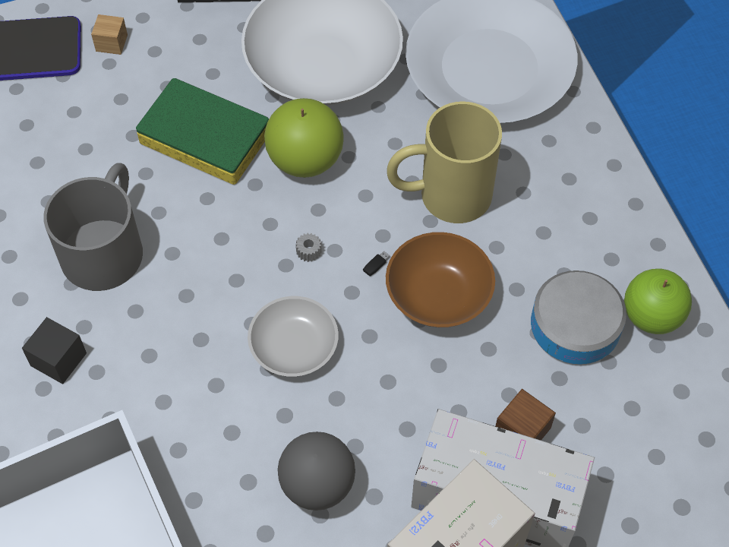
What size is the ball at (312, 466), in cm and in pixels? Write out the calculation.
Physical span: about 6.5 cm
Opposite edges: (289, 443), (343, 497)
Apparent span = sqrt((343 - 289)^2 + (497 - 443)^2) = 76 px
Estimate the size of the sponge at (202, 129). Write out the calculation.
Physical span: about 11.9 cm
Opposite edges: (150, 107), (256, 153)
Apparent span = sqrt((256 - 150)^2 + (153 - 107)^2) = 116 px
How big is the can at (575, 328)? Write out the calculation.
Physical span: about 8.9 cm
Opposite edges: (567, 362), (589, 272)
Apparent span = sqrt((589 - 567)^2 + (362 - 272)^2) = 93 px
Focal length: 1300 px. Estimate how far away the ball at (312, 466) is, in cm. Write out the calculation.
Depth = focal length * physical span / apparent span = 1300 * 6.5 / 76 = 111.2 cm
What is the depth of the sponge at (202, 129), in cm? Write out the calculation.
Depth = focal length * physical span / apparent span = 1300 * 11.9 / 116 = 133.4 cm
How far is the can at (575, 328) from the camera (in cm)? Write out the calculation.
Depth = focal length * physical span / apparent span = 1300 * 8.9 / 93 = 124.4 cm
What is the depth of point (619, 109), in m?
2.21
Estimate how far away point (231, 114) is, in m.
1.32
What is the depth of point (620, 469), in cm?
115.6
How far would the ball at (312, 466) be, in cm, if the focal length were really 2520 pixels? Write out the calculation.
Depth = focal length * physical span / apparent span = 2520 * 6.5 / 76 = 215.5 cm
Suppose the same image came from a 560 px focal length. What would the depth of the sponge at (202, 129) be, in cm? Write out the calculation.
Depth = focal length * physical span / apparent span = 560 * 11.9 / 116 = 57.4 cm
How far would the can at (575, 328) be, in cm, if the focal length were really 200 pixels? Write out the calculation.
Depth = focal length * physical span / apparent span = 200 * 8.9 / 93 = 19.1 cm
